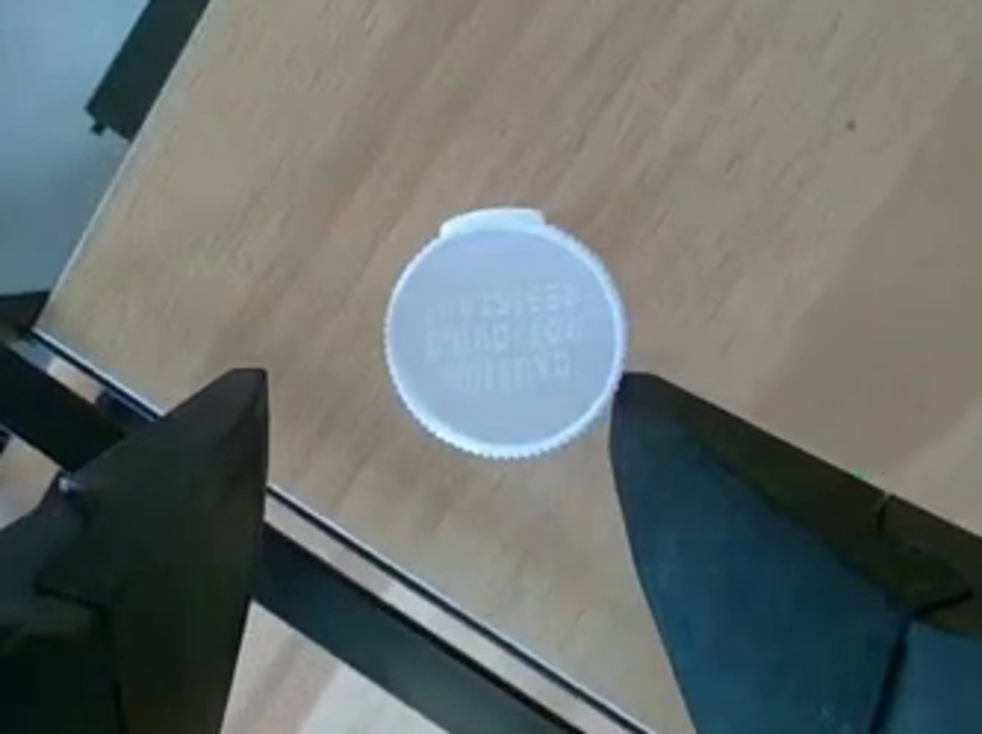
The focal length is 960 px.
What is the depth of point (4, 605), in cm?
5.6
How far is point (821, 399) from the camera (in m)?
0.155
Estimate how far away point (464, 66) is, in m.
0.164
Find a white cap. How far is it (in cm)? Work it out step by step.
Position in the image: (505, 319)
Opposite edges: (505, 210), (505, 458)
Size in the image = 458 - 210 = 248 px
Real size ≈ 2.7 cm
Depth = focal length × real size / size in the image = 960 × 2.7 / 248 = 10.5 cm
